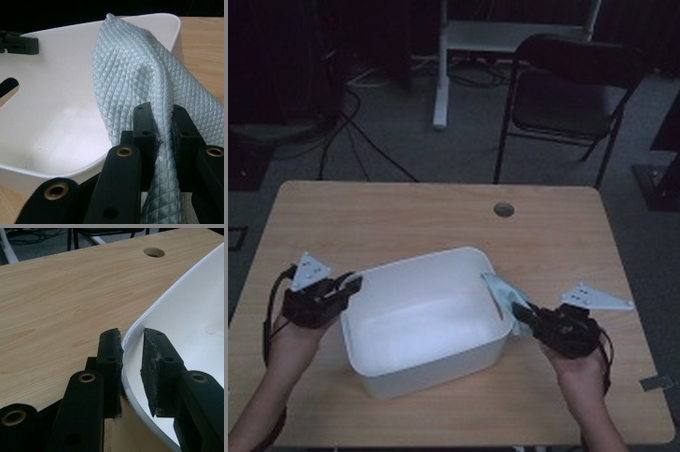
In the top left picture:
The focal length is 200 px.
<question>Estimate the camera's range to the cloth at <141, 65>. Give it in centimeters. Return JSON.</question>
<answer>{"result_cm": 11.6}</answer>
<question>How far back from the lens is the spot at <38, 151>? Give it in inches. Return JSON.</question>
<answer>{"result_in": 13.1}</answer>
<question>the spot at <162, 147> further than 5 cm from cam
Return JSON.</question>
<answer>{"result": true}</answer>
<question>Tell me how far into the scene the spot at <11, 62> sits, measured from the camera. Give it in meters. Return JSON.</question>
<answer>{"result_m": 0.304}</answer>
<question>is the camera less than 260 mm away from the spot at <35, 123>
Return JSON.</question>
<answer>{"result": false}</answer>
